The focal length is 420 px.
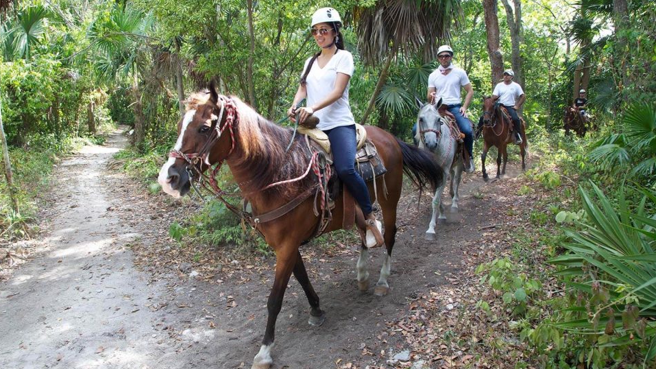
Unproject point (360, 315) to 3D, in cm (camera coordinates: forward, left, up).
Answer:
(458, -36, -143)

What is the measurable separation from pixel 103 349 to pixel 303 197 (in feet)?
8.92

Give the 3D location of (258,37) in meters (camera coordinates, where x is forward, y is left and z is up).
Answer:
(7.45, 1.24, 2.61)

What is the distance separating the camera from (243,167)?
3.50 m

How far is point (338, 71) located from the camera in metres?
4.01

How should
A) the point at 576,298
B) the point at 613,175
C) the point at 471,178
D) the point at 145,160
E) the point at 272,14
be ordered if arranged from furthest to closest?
the point at 145,160
the point at 471,178
the point at 272,14
the point at 613,175
the point at 576,298

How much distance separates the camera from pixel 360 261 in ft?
16.8

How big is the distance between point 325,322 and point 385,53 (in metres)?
6.18

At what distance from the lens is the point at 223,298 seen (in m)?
5.40

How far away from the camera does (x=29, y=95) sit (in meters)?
15.5

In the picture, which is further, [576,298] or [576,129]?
[576,129]

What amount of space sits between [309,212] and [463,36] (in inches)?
593

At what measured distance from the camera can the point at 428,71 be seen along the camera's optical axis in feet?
38.9

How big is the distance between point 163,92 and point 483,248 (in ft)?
47.1

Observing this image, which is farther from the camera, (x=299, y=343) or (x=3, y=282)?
(x=3, y=282)

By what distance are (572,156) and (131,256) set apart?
8.06m

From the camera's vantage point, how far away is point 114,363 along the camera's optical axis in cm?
407

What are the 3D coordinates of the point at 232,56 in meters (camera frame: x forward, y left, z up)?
(6.86, 1.56, 2.09)

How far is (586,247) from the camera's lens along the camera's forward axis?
339 cm

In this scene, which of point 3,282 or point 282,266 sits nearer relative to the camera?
point 282,266

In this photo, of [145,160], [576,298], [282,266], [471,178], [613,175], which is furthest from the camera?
[145,160]

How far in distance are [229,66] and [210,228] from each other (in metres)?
2.74

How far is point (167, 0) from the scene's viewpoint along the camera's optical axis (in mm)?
6161
